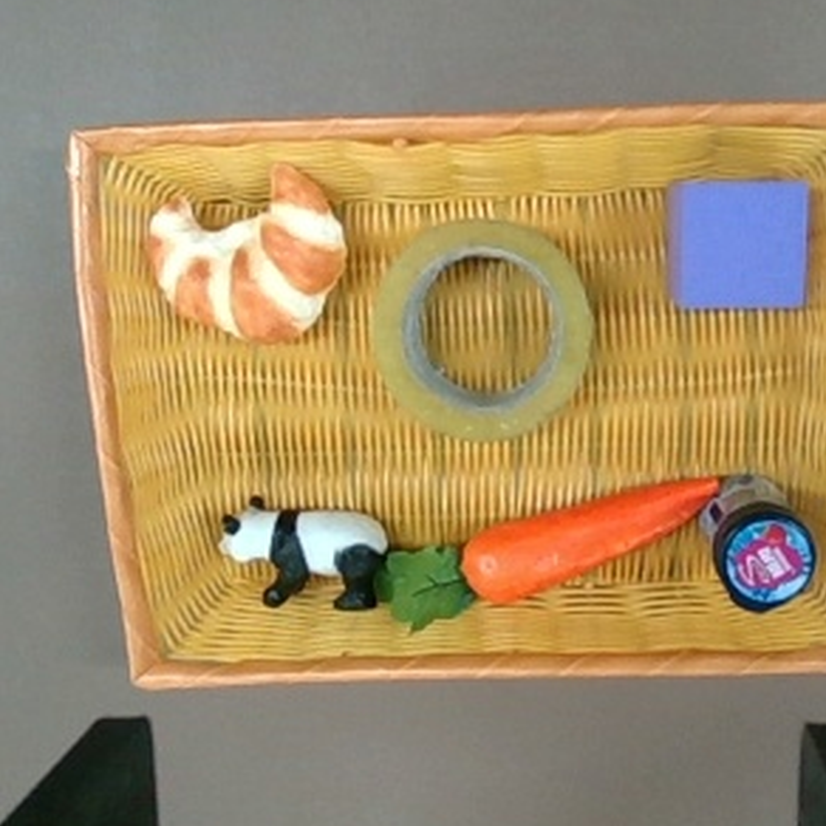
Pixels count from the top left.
Which is bigger in real life, the tape @ (x=476, y=417) or the basket @ (x=213, y=420)? -> The basket.
For the tape @ (x=476, y=417), the stationary target, which direction must the basket @ (x=213, y=420) be moved horizontally in the image? -> Right.
